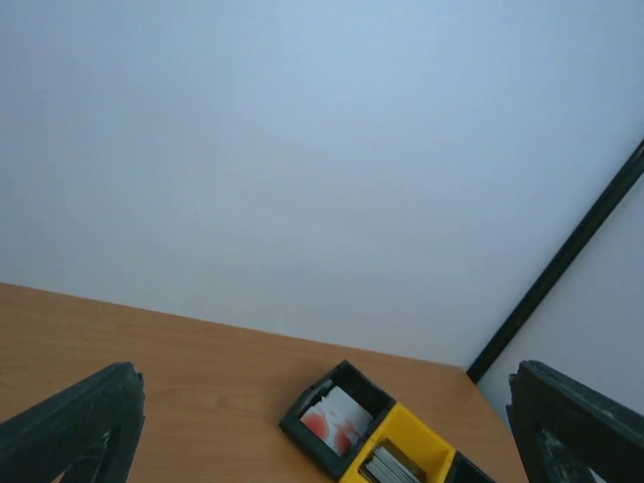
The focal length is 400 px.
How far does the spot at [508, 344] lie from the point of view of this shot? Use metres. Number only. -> 1.042
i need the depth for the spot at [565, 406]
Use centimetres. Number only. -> 7.3
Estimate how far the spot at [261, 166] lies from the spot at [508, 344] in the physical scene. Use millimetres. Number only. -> 812
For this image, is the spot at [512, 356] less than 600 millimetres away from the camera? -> No
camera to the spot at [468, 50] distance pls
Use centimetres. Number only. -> 66.9
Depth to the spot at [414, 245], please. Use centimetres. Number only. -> 84.4
